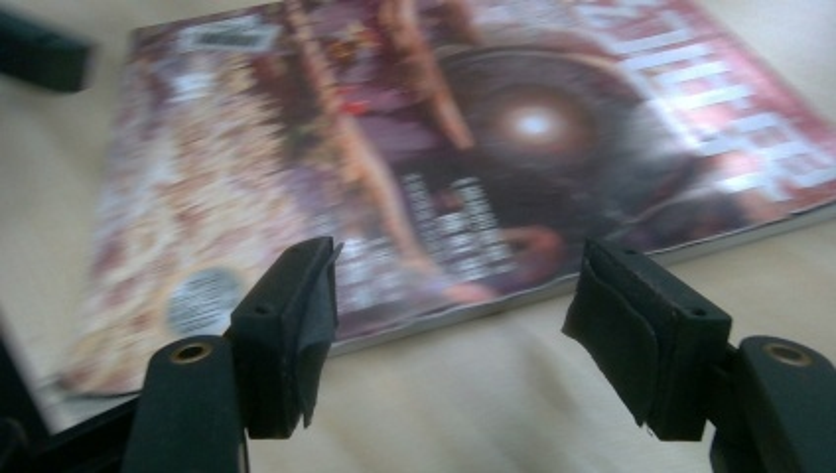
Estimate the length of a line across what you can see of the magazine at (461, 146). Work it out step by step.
Real size ~ 26.8 cm
Endpoints: (102, 216), (783, 84)
Size in the image = sqrt((783 - 102)**2 + (216 - 84)**2) = 694 px
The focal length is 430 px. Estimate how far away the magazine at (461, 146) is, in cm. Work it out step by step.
Distance = focal length * real size / size in the image = 430 * 26.8 / 694 = 16.6 cm
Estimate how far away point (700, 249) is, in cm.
13.6
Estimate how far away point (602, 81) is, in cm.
17.6
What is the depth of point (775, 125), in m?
0.162
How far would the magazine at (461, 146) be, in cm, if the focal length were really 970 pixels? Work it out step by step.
Distance = focal length * real size / size in the image = 970 * 26.8 / 694 = 37.5 cm
